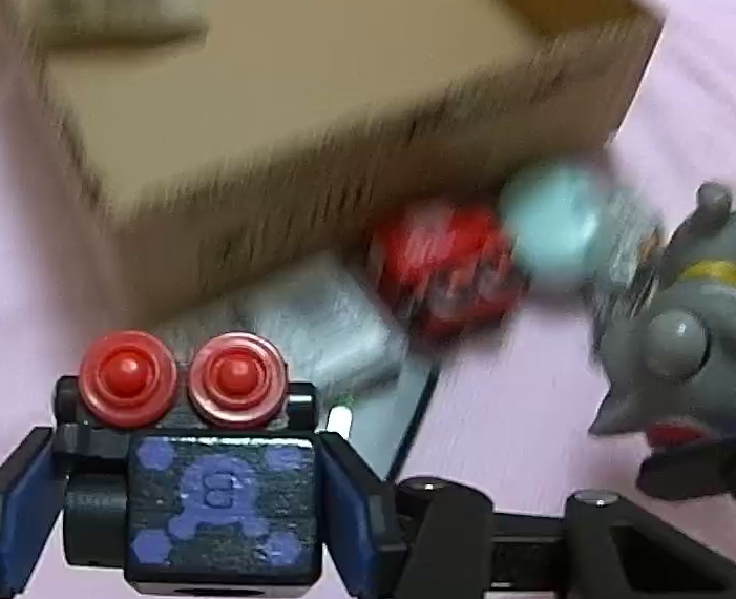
How far back from the lens is the spot at pixel column 63, row 148? In centimetres, please.

About 23.3 centimeters

I need the depth offset of the spot at pixel column 445, row 103 relative to the spot at pixel column 179, row 524, please. In centimetres, please.

About 12.9 centimeters

Is the spot at pixel column 149, row 214 at a shallower depth than the black toy engine @ column 217, row 505?

No

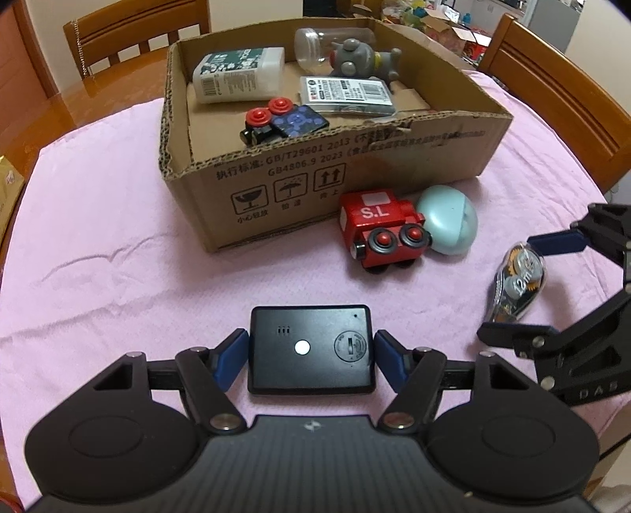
How far back from the lens is the pink cloth @ column 118, row 245? In centimetres, please.

About 18.8 centimeters

I need the depth offset of the open cardboard box @ column 355, row 173 relative to the spot at pixel column 215, row 412, please. In centimetres, please.

About 10.8 centimeters

Is the spot at pixel column 376, row 193 at a shallower depth than the spot at pixel column 479, row 67?

Yes

